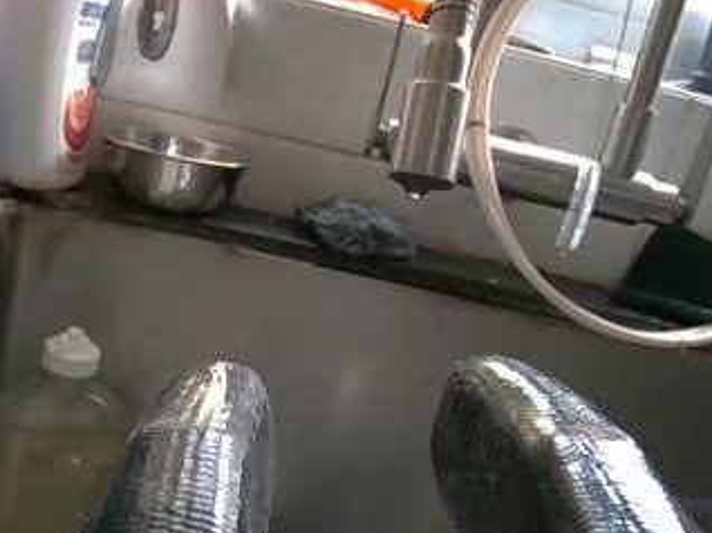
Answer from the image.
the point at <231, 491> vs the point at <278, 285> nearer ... point at <231, 491>
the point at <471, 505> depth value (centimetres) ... 9
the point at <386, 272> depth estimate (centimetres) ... 51
